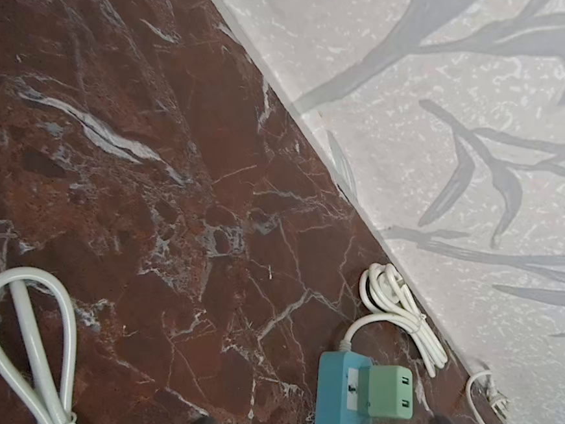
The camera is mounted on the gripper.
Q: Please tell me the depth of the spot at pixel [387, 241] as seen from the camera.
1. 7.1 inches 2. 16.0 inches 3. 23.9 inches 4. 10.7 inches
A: 3. 23.9 inches
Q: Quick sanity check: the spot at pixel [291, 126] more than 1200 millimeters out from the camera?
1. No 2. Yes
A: 1. No
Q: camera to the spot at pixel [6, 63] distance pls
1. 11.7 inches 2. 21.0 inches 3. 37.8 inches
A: 1. 11.7 inches
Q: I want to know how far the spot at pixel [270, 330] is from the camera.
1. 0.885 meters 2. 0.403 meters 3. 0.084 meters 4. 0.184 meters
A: 2. 0.403 meters
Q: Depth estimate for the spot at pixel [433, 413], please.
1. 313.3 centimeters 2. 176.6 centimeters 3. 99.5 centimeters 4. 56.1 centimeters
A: 4. 56.1 centimeters
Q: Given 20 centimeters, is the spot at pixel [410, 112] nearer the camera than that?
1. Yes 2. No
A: 2. No
